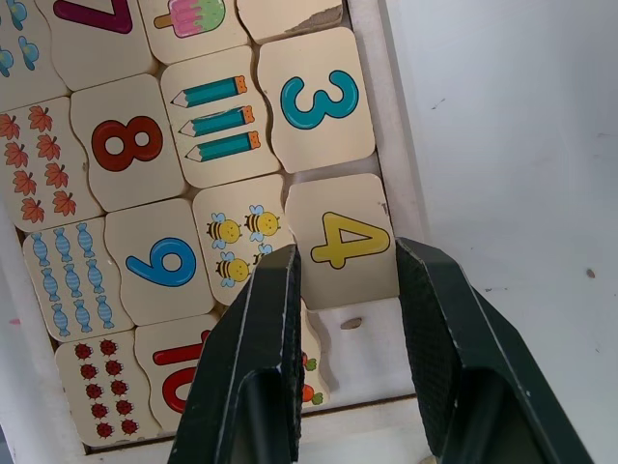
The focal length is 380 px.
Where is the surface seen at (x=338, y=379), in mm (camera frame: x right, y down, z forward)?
(9, 45, 118)

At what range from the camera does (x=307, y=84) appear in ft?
0.337

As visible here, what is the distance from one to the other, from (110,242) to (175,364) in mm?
42

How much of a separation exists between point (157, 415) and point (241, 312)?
0.074 metres

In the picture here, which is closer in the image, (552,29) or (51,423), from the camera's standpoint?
(552,29)

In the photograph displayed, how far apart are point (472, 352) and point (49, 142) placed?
4.82 inches

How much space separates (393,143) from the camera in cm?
10.6

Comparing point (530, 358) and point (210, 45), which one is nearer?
point (530, 358)

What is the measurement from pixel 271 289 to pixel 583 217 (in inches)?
3.68

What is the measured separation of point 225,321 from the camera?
7.0cm

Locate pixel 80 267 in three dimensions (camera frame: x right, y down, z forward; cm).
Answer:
(-7.0, 1.0, 11.5)

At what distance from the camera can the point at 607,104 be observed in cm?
10.3

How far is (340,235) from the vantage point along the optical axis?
0.324 feet

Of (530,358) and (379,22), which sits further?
(379,22)

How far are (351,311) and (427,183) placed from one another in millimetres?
44

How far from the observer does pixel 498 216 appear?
0.357 ft

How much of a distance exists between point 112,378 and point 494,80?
0.476 ft

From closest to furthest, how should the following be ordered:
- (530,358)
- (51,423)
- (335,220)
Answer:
(530,358) < (335,220) < (51,423)

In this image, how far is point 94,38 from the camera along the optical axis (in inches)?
4.09

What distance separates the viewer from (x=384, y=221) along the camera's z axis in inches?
3.86

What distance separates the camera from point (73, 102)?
0.107 meters

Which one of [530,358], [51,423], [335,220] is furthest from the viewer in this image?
[51,423]

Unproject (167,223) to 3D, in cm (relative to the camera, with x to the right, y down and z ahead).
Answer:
(-4.1, -0.3, 11.0)
